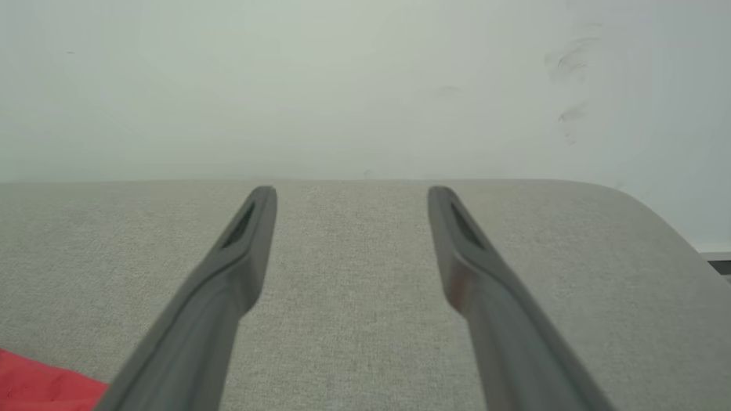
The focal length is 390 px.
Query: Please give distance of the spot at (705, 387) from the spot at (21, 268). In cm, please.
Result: About 58.2 cm.
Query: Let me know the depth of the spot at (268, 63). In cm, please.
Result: About 61.1 cm.
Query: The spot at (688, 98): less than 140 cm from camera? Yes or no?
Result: Yes.
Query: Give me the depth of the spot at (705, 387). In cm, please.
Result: About 26.4 cm.
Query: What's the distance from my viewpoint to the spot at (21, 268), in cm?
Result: About 36.2 cm.
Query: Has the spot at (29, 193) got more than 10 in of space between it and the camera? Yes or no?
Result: Yes.
